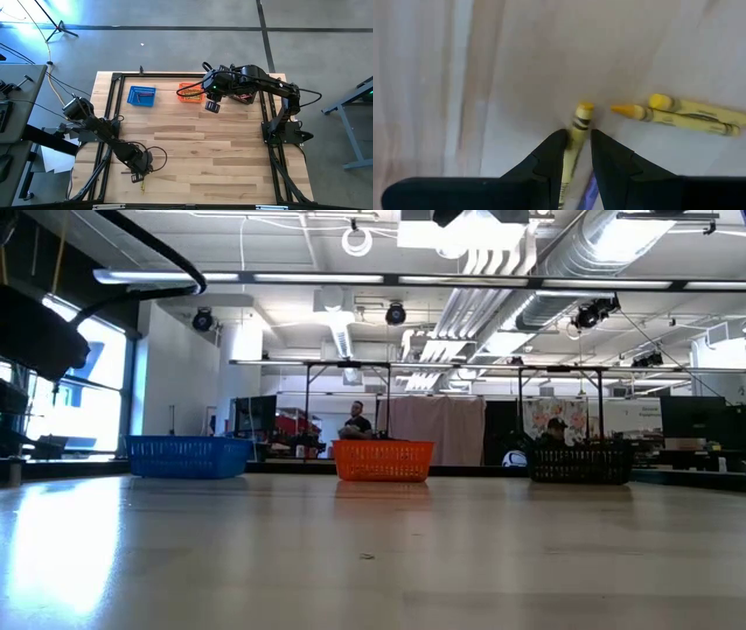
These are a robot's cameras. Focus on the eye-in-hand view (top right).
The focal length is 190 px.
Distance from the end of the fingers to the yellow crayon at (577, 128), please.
~11 millimeters
